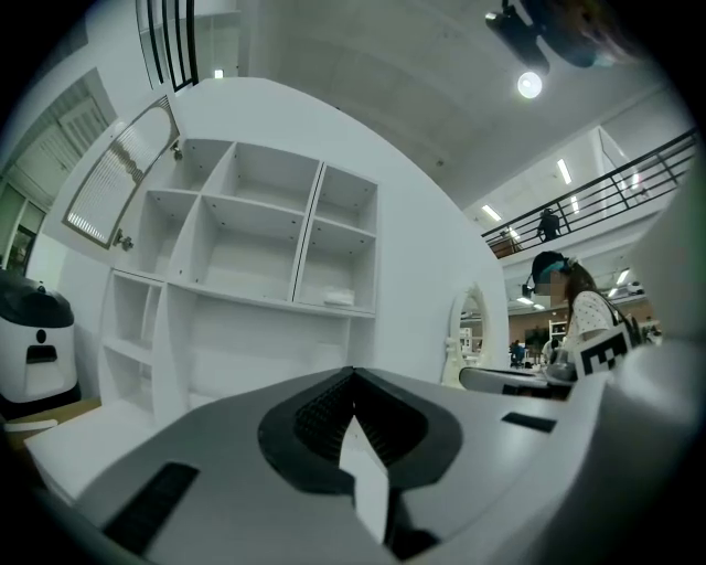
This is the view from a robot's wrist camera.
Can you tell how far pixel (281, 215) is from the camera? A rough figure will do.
0.57m
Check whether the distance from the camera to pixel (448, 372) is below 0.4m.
no
